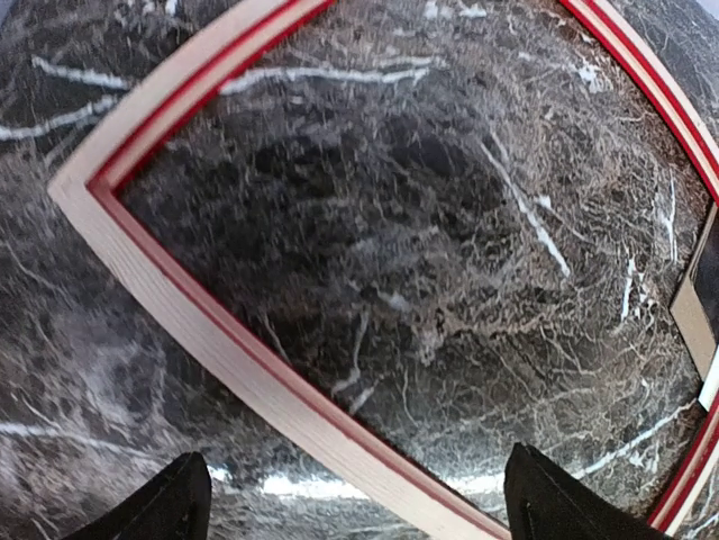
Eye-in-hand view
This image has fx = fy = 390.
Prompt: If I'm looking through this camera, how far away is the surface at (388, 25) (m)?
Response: 0.180 m

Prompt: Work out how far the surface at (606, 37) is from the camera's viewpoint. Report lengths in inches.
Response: 8.0 in

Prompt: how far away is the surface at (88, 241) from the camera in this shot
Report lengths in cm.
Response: 14.6 cm

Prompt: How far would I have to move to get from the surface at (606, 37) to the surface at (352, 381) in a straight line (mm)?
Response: 291 mm

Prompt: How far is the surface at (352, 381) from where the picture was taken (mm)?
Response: 165 mm

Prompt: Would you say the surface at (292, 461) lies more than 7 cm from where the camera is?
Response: yes

